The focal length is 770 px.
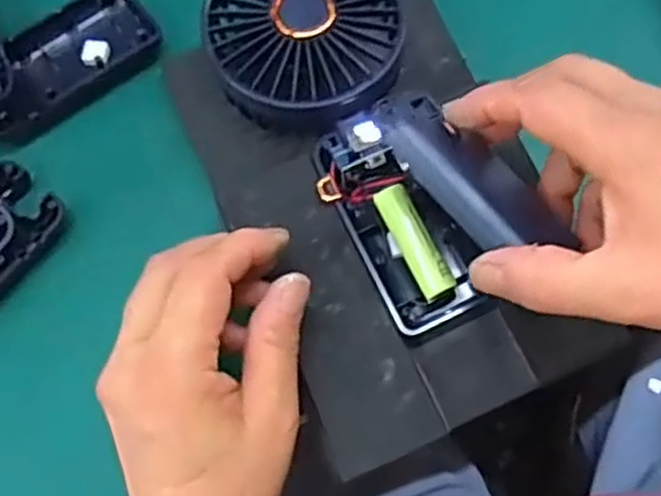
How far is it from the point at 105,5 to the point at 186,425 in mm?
232

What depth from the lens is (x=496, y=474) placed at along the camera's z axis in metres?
1.02

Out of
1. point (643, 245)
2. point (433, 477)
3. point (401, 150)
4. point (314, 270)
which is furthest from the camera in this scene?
point (433, 477)

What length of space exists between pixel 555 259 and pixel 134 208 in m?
0.21

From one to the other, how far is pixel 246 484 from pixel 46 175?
18.2cm

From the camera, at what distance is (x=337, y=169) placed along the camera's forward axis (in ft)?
1.09

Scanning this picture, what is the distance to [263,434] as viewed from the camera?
0.899ft

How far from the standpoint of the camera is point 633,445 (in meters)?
0.60

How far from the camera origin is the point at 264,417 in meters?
0.28

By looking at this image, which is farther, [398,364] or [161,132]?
[161,132]

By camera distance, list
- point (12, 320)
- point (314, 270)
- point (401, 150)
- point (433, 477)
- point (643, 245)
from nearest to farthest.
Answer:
point (643, 245) → point (401, 150) → point (314, 270) → point (12, 320) → point (433, 477)

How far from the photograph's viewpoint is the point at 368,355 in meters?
0.31

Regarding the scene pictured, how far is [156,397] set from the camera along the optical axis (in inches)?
10.15

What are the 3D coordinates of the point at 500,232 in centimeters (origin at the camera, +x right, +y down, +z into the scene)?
(6.2, -0.5, 28.0)

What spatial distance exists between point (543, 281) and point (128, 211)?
204mm

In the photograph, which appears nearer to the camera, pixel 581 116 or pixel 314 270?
pixel 581 116

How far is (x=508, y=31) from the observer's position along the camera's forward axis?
392 millimetres

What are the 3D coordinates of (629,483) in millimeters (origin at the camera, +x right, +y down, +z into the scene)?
(232, 182, 582)

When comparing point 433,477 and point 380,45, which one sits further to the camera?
point 433,477

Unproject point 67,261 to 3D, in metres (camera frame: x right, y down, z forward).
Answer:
(-0.119, 0.006, 0.362)

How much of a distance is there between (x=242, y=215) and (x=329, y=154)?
0.05 m

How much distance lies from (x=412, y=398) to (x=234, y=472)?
79 mm

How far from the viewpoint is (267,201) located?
0.33 m
